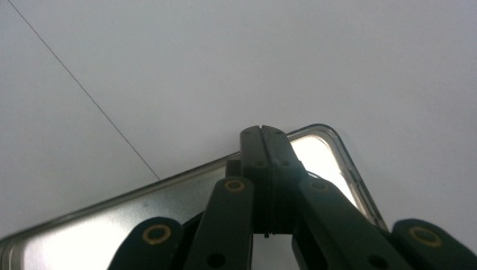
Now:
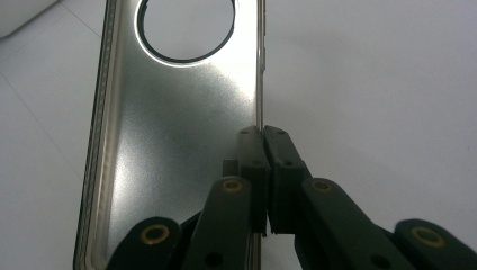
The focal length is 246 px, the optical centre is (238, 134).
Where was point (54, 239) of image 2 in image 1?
out of view
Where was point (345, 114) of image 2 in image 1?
hidden
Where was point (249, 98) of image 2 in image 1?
out of view
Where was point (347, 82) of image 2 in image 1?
[447, 173]
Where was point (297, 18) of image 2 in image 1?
[363, 41]
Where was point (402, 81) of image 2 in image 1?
out of view
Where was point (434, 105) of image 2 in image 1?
out of view
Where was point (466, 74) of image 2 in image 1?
out of view
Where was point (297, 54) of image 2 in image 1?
[363, 109]
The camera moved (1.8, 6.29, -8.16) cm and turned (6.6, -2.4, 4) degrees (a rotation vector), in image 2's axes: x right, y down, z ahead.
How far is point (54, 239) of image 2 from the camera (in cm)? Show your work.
Match in image 1: out of view, so can't triangulate
Depth by eye ≈ 17.1 cm
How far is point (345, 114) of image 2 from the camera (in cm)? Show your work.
Match in image 1: hidden, so can't triangulate
Depth by eye ≈ 17.6 cm
